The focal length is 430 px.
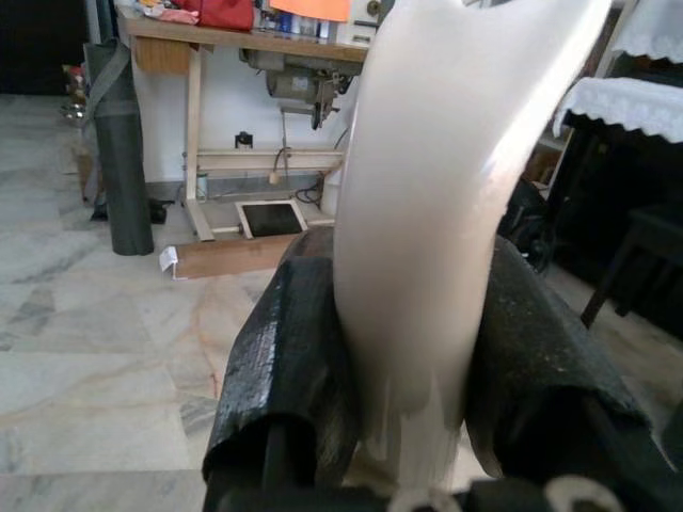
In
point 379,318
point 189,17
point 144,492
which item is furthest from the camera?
point 189,17

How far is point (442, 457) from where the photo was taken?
0.07m

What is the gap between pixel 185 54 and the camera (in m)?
1.16

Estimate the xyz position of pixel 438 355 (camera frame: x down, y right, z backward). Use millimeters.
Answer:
(15, 13, -61)

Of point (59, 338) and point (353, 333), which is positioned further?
point (59, 338)

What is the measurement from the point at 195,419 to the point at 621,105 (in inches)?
59.54

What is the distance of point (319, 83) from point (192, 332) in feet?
3.18

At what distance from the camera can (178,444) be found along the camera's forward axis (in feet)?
2.95

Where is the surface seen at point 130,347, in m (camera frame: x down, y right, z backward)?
(0.245, -0.536, -1.088)

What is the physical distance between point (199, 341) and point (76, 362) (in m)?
0.28

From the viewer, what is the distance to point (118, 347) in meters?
1.08

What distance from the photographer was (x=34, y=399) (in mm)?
931

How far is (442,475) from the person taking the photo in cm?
7.4

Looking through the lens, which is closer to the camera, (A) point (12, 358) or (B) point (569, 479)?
(B) point (569, 479)

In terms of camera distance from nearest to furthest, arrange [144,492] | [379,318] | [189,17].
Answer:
[379,318] < [144,492] < [189,17]

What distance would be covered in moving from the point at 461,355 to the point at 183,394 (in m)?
1.06

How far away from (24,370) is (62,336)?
116 millimetres

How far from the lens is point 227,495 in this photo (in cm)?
8.0

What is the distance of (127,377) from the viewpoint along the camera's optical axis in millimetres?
1011

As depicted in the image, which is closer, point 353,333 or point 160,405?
point 353,333

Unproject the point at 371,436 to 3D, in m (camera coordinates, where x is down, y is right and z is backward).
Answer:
(0.030, 0.005, -0.070)

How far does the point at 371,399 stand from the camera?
0.07 metres
